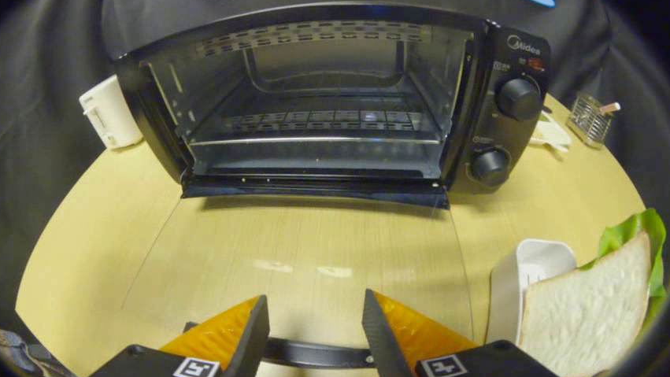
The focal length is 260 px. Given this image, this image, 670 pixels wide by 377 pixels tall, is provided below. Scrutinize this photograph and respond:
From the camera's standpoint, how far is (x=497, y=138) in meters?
0.171

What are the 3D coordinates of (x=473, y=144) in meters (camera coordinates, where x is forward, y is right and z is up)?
(0.180, 0.109, 0.041)

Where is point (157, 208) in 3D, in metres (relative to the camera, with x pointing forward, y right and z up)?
(0.261, -0.215, -0.025)

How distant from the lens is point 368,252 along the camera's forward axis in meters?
0.212

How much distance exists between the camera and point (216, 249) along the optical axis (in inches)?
8.57

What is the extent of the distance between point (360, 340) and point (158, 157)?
0.261 m

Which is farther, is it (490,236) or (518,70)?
(490,236)

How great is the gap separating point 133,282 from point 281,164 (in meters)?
0.211

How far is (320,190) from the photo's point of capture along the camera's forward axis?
9.10 inches

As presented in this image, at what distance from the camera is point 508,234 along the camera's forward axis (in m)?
0.213

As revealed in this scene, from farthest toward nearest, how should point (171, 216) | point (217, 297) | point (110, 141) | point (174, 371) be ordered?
point (110, 141) → point (171, 216) → point (217, 297) → point (174, 371)

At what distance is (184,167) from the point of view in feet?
0.775

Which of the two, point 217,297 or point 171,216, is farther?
point 171,216

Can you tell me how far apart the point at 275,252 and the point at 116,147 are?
43.2 cm

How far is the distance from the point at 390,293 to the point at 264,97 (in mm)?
325

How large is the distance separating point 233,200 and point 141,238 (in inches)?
4.90

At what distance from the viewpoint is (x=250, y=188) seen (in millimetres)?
237

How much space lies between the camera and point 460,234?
8.62 inches

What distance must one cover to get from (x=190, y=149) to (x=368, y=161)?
0.181 meters

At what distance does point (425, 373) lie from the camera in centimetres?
5.8

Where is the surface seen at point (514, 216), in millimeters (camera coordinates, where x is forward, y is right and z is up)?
(229, 195, -32)

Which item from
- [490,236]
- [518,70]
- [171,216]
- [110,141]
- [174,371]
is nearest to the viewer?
[174,371]
